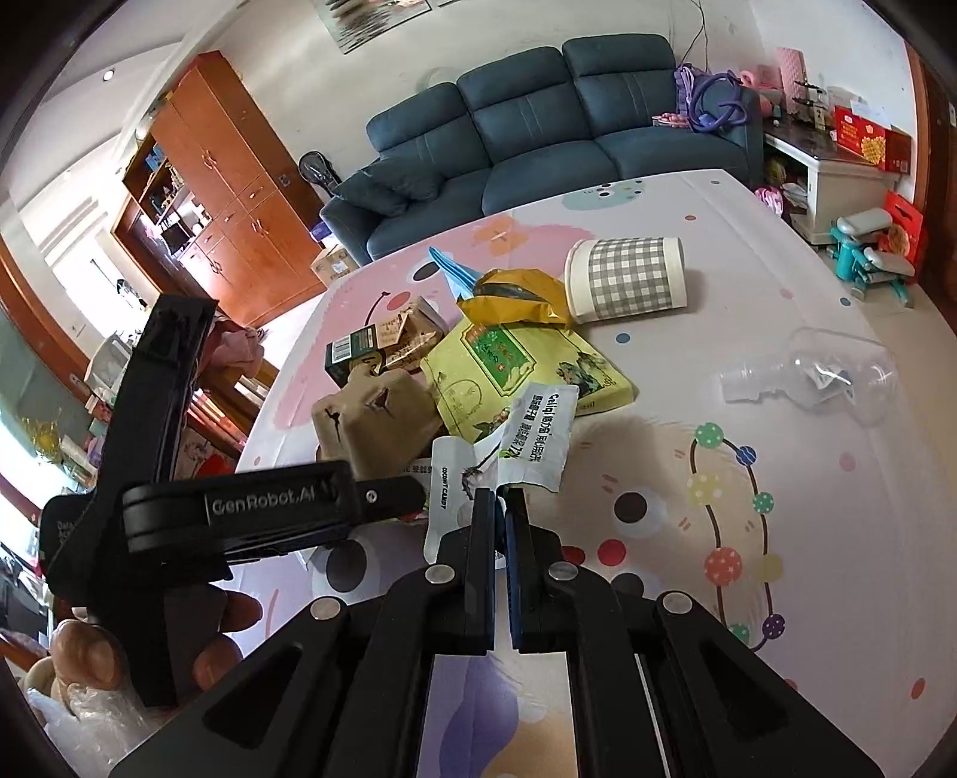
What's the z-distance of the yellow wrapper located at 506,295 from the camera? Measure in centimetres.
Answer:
Somewhere near 24.6 cm.
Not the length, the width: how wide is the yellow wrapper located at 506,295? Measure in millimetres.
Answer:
It's about 66 mm across.
